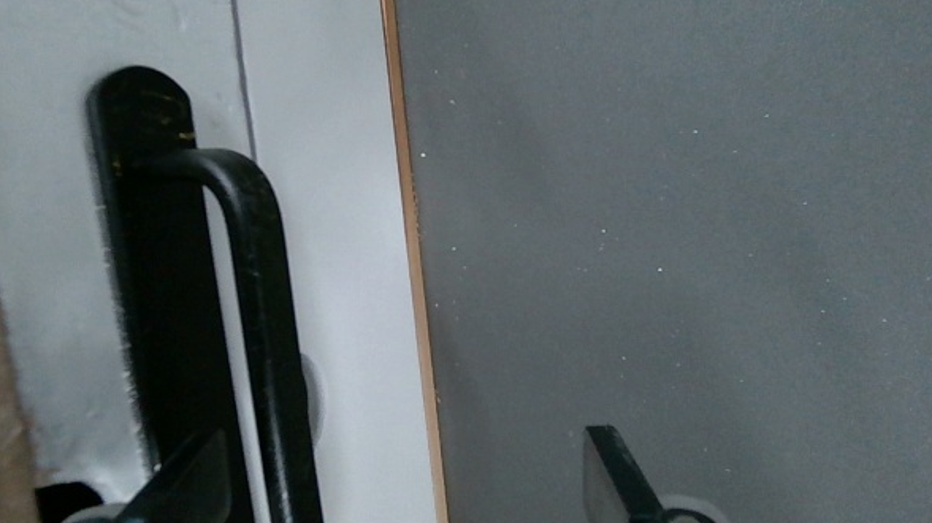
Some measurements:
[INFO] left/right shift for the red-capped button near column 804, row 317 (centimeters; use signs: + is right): not in the image
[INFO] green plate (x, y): not in this picture
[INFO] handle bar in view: yes
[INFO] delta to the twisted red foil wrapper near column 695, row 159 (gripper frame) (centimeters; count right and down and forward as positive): can't see any twisted red foil wrapper
